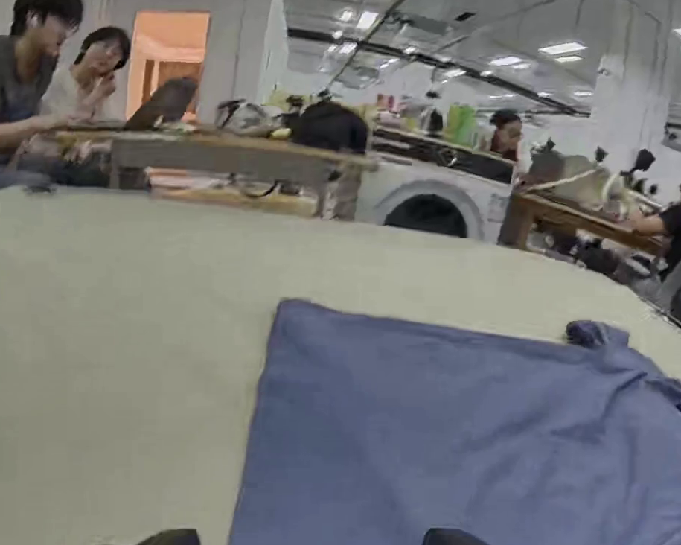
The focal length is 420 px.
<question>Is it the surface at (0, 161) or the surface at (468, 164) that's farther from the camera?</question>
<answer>the surface at (468, 164)</answer>
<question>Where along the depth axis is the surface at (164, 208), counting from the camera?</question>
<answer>0.94 metres</answer>
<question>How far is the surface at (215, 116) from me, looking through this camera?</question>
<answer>1.49 metres</answer>
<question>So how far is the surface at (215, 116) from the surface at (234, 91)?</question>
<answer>4.83 metres</answer>
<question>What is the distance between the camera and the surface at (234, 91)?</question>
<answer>5.74 metres</answer>
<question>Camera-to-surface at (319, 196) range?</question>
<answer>1.57 metres</answer>
